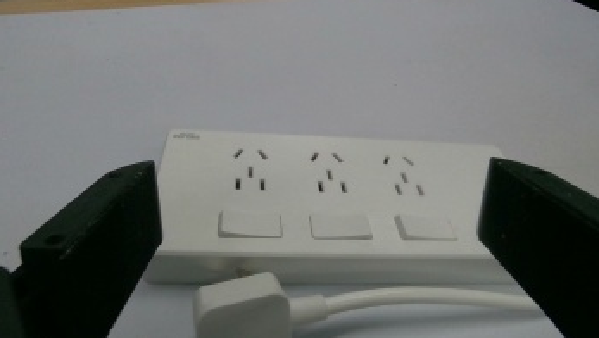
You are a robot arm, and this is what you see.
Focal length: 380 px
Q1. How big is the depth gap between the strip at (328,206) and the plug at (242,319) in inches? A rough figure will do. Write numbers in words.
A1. two inches

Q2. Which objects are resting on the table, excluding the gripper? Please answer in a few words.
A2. A power strip and a plug with a cable

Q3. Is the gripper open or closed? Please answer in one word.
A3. Open

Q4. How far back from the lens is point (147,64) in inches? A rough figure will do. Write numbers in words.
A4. twelve inches

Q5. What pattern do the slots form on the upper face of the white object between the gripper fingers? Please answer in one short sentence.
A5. The dark slots form three similar clusters arranged in a row.

